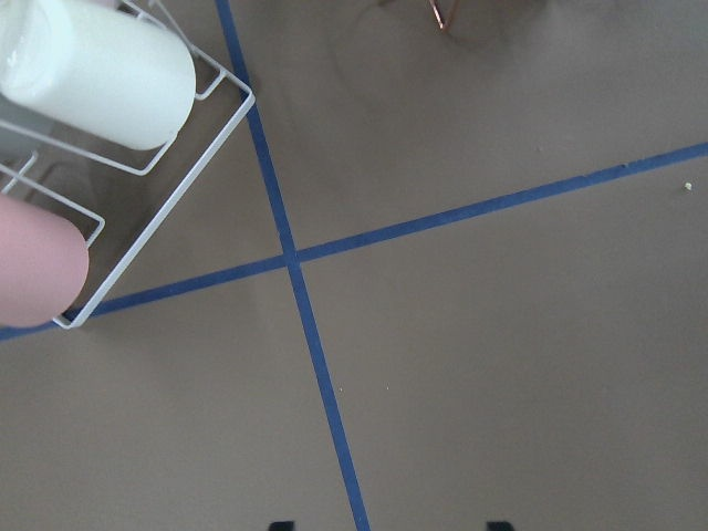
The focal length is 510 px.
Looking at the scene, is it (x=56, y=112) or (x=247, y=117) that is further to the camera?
(x=247, y=117)

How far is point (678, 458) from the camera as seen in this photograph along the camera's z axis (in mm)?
392

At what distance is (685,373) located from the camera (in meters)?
0.39

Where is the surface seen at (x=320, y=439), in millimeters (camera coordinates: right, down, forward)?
(-26, 131, 395)

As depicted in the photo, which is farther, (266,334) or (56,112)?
(266,334)

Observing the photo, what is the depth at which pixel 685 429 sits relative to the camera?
1.287 ft

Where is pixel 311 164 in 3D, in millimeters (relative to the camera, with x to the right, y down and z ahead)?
(-34, -81, 401)

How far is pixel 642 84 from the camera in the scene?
0.40m

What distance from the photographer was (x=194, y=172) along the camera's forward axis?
397mm

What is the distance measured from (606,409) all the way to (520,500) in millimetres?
96

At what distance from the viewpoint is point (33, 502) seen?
395mm

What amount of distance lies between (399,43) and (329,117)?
80 mm

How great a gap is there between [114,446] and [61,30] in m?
0.30

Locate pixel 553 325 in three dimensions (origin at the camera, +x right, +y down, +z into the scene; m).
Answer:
(0.153, 0.044, 0.395)

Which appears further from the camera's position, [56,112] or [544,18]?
[544,18]

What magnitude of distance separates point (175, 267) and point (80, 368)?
10.8 centimetres

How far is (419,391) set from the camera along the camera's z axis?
0.40 metres

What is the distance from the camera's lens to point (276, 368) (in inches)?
15.61

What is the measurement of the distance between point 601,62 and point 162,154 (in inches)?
13.73

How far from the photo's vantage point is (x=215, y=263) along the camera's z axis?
39.9 centimetres

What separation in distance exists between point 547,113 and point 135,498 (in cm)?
43.5
